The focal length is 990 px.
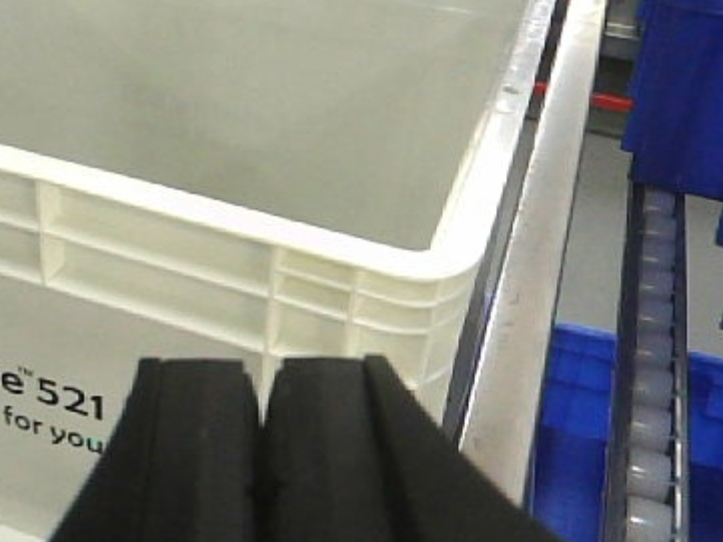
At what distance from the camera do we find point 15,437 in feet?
1.42

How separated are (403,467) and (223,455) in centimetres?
1.7

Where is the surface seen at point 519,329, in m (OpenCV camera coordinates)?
(0.093, 0.033, 0.607)

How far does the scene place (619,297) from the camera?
704 mm

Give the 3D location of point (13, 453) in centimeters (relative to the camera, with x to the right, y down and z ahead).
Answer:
(-15.5, 8.1, 43.9)

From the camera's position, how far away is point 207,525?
87 millimetres

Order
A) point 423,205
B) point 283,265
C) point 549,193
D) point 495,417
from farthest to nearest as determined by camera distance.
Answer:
1. point 549,193
2. point 423,205
3. point 495,417
4. point 283,265

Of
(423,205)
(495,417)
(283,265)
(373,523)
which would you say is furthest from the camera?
(423,205)

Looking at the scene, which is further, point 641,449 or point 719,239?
point 719,239

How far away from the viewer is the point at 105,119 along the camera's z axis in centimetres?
66.1

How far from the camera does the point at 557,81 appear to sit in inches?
36.03

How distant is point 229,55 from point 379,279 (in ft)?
1.12

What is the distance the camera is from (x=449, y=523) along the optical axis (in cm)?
8.6

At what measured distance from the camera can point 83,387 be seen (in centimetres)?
39.6

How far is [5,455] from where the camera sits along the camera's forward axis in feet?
1.45

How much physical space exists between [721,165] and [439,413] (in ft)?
1.68

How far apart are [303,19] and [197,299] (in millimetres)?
293

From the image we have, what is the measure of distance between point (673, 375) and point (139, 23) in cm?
39.7

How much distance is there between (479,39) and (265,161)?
0.17 metres

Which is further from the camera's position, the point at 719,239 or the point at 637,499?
the point at 719,239

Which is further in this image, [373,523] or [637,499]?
[637,499]

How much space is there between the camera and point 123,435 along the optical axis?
0.326ft

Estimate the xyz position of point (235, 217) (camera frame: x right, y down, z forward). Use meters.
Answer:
(-0.040, -0.017, 0.315)
